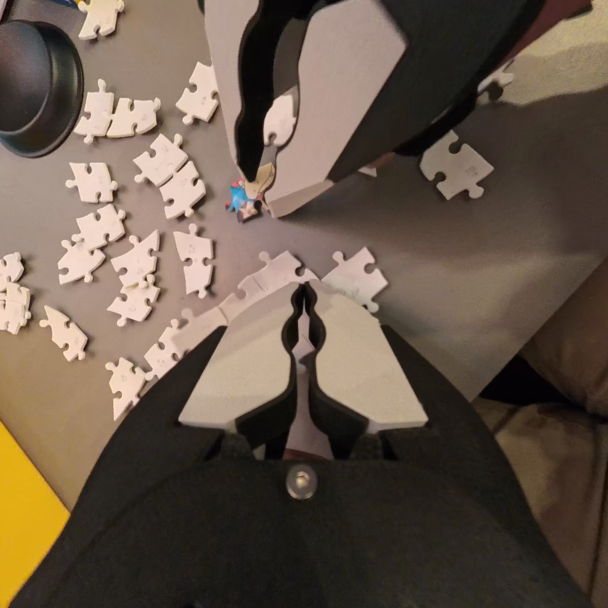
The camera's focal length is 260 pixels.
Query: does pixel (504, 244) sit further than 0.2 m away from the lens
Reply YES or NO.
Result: NO.
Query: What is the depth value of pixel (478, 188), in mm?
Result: 123 mm.
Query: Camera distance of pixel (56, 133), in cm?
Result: 17.7 cm.
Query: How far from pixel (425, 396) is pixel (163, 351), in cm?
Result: 16.0 cm.
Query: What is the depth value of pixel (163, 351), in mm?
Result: 168 mm.
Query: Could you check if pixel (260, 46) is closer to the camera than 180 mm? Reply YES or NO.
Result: YES.
